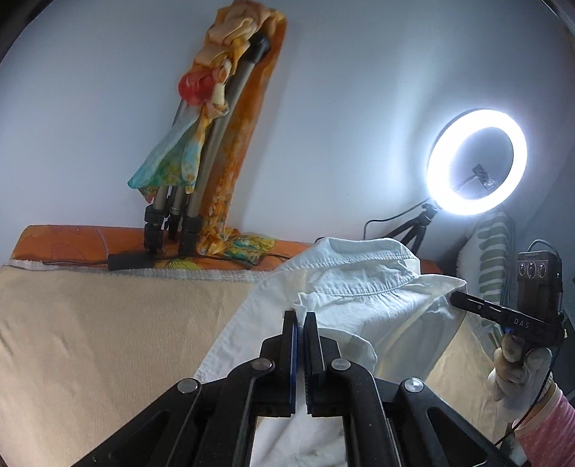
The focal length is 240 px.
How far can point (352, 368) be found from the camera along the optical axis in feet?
0.223

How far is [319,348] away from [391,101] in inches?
14.94

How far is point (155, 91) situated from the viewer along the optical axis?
209mm

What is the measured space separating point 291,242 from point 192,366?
30.2cm

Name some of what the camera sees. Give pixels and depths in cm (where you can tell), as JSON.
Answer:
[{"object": "folded tripod", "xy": [200, 168], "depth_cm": 24.9}, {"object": "beige blanket", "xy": [99, 335], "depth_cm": 17.5}, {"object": "white shirt", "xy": [373, 296]}, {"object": "lit ring light", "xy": [476, 161]}]

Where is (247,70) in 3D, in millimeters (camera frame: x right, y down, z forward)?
(-41, -164, 195)

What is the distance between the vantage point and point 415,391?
0.170ft

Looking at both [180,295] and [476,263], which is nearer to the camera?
[180,295]

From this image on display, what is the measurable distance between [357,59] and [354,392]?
36.1 cm

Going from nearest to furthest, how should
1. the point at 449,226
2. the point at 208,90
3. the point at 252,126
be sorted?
the point at 208,90 → the point at 252,126 → the point at 449,226

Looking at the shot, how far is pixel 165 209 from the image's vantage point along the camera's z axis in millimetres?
268

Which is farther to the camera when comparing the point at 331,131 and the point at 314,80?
the point at 331,131

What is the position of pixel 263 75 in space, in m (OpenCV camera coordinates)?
(-0.028, -0.175, 0.219)

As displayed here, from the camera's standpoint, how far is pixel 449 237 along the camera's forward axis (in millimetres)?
735

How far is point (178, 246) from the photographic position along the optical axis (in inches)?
13.03

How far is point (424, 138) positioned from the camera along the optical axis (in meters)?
0.381

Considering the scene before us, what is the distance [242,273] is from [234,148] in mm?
177

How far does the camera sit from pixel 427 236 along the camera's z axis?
26.18 inches
